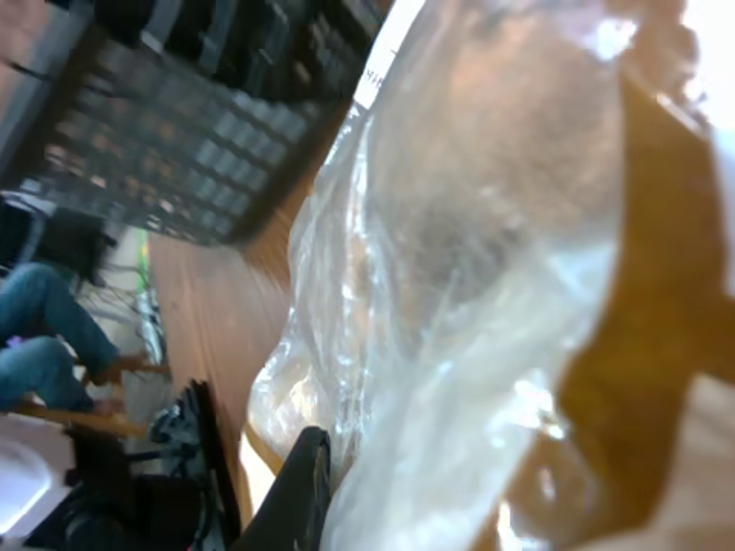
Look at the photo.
Question: What's the range from the camera to the point at (121, 495)?
Answer: 37.4 centimeters.

Question: How much larger is the depth of the point at (107, 239) than that of the point at (163, 482)?
Answer: 334.5 centimeters.

Question: So how far away from us is the point at (184, 377) in this picture?
Answer: 62.4 centimeters.

Question: What's the distance from my viewpoint to the point at (158, 435)?
Answer: 52.1 centimeters.

